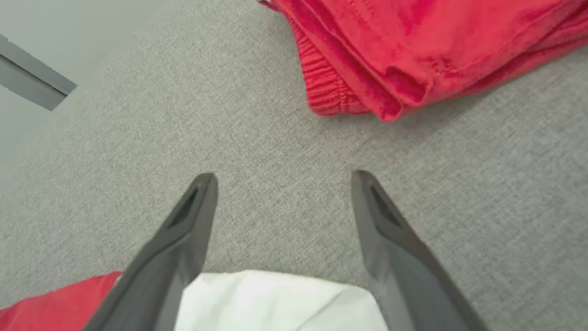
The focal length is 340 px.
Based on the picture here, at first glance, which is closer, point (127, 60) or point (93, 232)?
point (93, 232)

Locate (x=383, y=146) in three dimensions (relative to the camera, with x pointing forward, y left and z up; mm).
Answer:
(156, -40, 9)

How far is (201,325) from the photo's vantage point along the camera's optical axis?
0.13 metres

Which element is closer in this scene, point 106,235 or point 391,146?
point 391,146

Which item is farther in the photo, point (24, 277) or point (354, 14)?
point (24, 277)

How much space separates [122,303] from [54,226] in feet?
0.68

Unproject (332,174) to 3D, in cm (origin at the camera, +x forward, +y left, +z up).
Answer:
(15.9, -1.8, -0.4)

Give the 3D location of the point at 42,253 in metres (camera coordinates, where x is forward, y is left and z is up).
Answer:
(0.216, 0.171, -0.060)

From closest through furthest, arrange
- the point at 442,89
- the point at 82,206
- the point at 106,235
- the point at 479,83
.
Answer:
the point at 442,89 < the point at 479,83 < the point at 106,235 < the point at 82,206

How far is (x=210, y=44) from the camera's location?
0.786 ft

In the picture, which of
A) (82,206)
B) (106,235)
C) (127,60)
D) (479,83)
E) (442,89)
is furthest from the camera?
(127,60)

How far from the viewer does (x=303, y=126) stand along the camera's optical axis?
0.577ft

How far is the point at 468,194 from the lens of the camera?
13.6 centimetres

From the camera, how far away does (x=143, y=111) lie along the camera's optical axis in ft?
0.78

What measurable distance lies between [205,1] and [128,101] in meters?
0.11

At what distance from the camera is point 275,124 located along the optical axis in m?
0.18

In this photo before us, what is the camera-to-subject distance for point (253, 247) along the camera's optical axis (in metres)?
0.16

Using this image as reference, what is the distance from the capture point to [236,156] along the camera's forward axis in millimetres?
185

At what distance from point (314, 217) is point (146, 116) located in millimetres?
150

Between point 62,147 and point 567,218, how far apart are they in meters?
0.33

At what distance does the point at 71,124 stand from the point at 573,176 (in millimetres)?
336

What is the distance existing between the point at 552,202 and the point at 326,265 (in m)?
0.09

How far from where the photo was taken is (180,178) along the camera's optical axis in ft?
0.64
